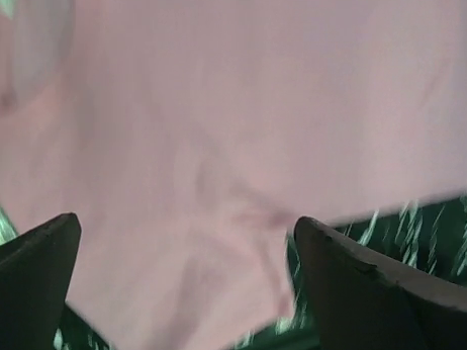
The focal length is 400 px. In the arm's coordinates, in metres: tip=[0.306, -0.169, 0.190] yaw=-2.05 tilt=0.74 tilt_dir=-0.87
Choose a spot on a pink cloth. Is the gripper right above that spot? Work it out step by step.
Pink cloth: at (195, 89)
Spot straight below the gripper: (114, 157)
Error right in the image ≈ 0.066 m
Error up in the image ≈ 0.053 m
Image right, in the arm's axes = (cos(yaw), sin(yaw)) = (cos(-2.05), sin(-2.05)) = (-0.461, -0.887)
Image up, in the arm's axes = (-sin(yaw), cos(yaw)) = (0.887, -0.461)
Move = error right · image right + error up · image up = 0.066 · (-0.461, -0.887) + 0.053 · (0.887, -0.461) = (0.017, -0.083) m
New position = tip + move = (0.306, -0.169) + (0.017, -0.083) = (0.323, -0.252) m
Distance to move = √(0.017² + (-0.083)²) = 0.085 m
Lined up (within 0.02 m)? 0.085 ≥ 0.02, so no
